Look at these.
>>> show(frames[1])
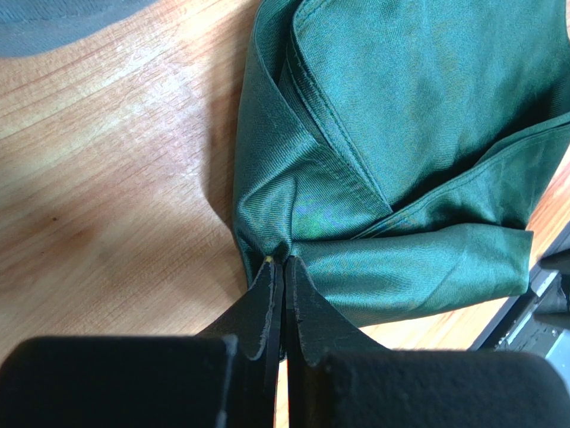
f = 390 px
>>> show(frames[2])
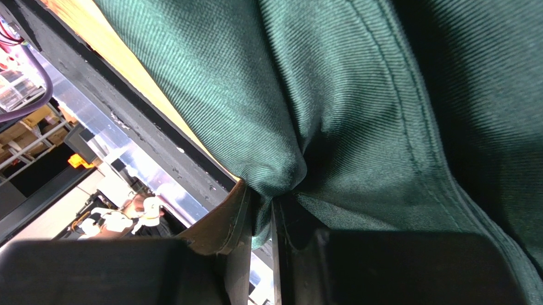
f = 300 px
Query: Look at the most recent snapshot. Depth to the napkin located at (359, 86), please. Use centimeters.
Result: I'd say 7.1cm.
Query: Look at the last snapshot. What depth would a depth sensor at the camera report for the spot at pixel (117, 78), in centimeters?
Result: The spot at pixel (117, 78) sits about 24.8cm away.
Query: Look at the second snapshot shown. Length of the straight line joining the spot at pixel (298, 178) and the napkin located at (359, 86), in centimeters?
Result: About 4.3cm, straight-line.
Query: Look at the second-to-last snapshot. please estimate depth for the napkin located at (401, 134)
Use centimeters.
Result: Roughly 18.6cm.
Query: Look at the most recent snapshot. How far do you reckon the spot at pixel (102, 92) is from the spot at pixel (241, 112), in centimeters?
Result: It's about 26.1cm.
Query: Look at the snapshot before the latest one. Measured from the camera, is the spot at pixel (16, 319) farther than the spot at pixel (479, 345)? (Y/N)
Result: N
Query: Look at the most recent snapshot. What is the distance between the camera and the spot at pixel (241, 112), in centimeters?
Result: 8.6cm from the camera.
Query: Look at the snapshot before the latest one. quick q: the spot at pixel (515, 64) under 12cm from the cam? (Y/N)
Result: N
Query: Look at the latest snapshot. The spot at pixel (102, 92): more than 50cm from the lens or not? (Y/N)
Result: N
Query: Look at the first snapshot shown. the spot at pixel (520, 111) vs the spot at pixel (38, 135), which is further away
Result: Farther: the spot at pixel (520, 111)
